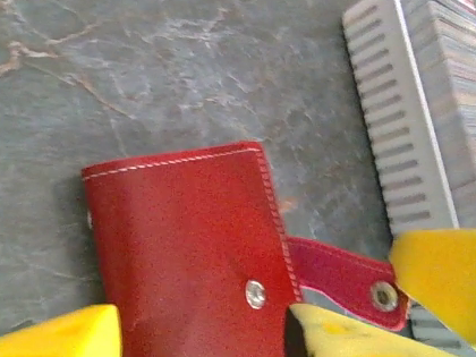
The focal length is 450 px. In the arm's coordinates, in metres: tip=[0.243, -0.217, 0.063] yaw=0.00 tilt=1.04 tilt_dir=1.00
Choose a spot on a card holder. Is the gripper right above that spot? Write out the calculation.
Card holder: at (180, 266)
Where the gripper would land: (82, 330)
Error right in the image ≈ 0.020 m
Error up in the image ≈ 0.018 m
Image right, in the arm's axes = (cos(yaw), sin(yaw)) = (cos(0.00), sin(0.00)) = (1.000, 0.000)
Image up, in the arm's axes = (-sin(yaw), cos(yaw)) = (0.000, 1.000)
Move = error right × image right + error up × image up = 0.020 × (1.000, 0.000) + 0.018 × (0.000, 1.000) = (0.020, 0.018) m
Goal = tip + move = (0.243, -0.217) + (0.020, 0.018) = (0.263, -0.199) m
Length of the move = √(0.020² + 0.018²) = 0.027 m
Lined up (within 0.02 m)? 0.027 ≥ 0.02, so no
